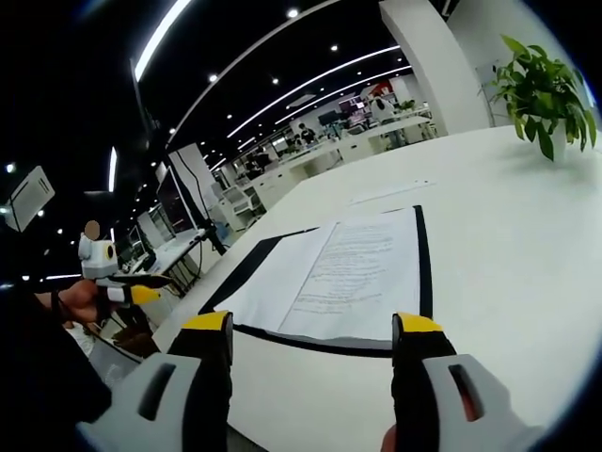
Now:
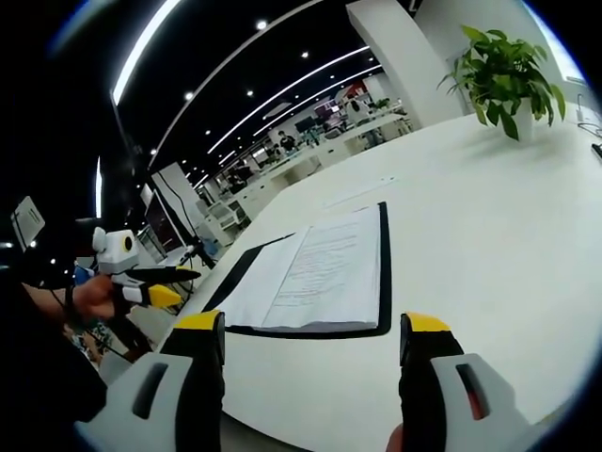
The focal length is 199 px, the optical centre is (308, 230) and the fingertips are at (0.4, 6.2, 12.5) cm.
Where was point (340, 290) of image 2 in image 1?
[376, 301]
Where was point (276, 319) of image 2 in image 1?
[296, 326]
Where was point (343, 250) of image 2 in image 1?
[377, 254]
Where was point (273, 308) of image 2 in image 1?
[292, 312]
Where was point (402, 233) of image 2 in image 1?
[441, 242]
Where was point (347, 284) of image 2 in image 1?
[384, 295]
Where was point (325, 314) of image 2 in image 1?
[358, 329]
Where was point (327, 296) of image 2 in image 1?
[360, 306]
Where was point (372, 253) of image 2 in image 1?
[409, 262]
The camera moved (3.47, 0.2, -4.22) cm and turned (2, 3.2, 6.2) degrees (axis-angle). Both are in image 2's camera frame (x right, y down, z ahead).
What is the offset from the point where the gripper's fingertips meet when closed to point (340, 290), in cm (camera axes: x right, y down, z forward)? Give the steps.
Match in image 1: (376, 301)
Lens distortion: too large to triangulate
Estimated depth ≈ 26.8 cm
Right of the camera ≈ 4.5 cm
Down from the camera ≈ 8.4 cm
Offset = (right, down, depth) − fingertips = (4.5, 8.4, 26.8) − (0.4, 6.2, 12.5) = (4.1, 2.2, 14.3) cm
Between the fingers? no
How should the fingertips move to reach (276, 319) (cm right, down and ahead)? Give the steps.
Match in image 1: (296, 326)
Lens distortion: too large to triangulate
Estimated depth ≈ 28.5 cm
Right of the camera ≈ -5.0 cm
Down from the camera ≈ 13.8 cm
Offset = (right, down, depth) − fingertips = (-5.0, 13.8, 28.5) − (0.4, 6.2, 12.5) = (-5.4, 7.6, 16.0) cm
Between the fingers? no
